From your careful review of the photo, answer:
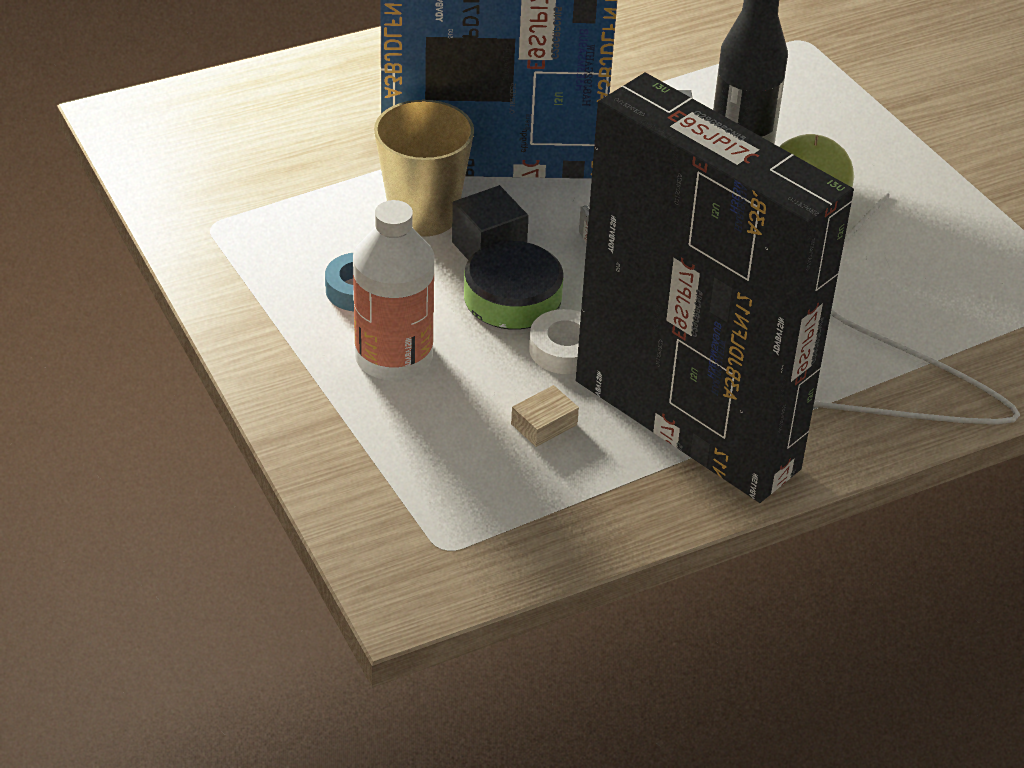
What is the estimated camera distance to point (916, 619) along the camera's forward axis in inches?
95.65

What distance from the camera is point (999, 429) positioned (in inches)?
69.25

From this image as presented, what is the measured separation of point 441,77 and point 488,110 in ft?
0.182

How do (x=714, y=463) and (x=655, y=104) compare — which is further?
(x=714, y=463)

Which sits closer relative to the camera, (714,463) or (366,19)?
(714,463)

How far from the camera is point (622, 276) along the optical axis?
1.666 meters

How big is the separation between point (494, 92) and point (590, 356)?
300 millimetres

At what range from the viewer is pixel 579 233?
192.3 centimetres

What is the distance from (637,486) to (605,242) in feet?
0.646

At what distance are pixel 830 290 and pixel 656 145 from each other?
168mm

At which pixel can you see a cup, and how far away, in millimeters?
(424, 177), 1852 millimeters

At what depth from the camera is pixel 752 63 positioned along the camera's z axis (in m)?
1.877

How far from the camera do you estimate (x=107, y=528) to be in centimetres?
248.4

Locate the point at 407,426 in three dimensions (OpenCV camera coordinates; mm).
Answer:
(-85, 35, 1735)

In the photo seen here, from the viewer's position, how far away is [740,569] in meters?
2.475

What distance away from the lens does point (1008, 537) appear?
252.7cm

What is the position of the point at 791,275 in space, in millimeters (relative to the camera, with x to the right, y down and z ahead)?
(200, -78, 1529)
